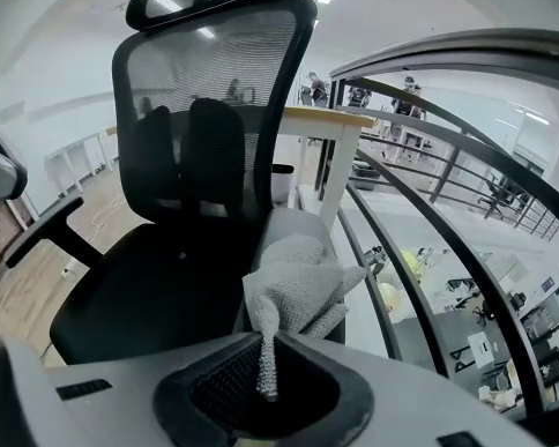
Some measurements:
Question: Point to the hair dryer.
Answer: No hair dryer in this image.

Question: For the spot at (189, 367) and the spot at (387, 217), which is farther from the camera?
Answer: spot at (387, 217)

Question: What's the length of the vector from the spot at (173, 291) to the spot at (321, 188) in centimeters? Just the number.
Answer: 128.4

